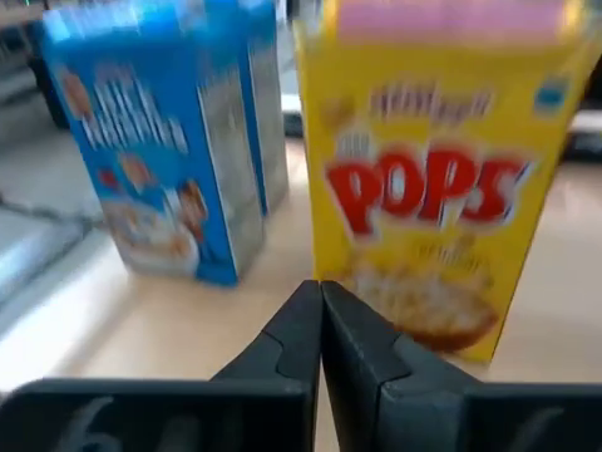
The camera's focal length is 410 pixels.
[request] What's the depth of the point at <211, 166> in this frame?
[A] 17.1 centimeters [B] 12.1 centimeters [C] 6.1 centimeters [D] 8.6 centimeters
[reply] [A] 17.1 centimeters
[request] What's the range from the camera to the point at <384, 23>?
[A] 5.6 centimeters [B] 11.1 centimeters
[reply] [B] 11.1 centimeters
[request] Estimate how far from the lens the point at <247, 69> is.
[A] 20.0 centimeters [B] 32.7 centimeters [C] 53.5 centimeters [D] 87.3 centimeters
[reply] [A] 20.0 centimeters
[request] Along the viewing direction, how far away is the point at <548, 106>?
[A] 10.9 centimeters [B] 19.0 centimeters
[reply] [A] 10.9 centimeters
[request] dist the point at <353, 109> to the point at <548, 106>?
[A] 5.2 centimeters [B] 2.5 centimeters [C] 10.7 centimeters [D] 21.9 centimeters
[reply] [A] 5.2 centimeters
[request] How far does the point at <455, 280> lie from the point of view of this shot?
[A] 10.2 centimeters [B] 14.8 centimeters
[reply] [B] 14.8 centimeters
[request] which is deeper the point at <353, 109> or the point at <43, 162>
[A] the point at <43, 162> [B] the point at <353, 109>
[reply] [A] the point at <43, 162>
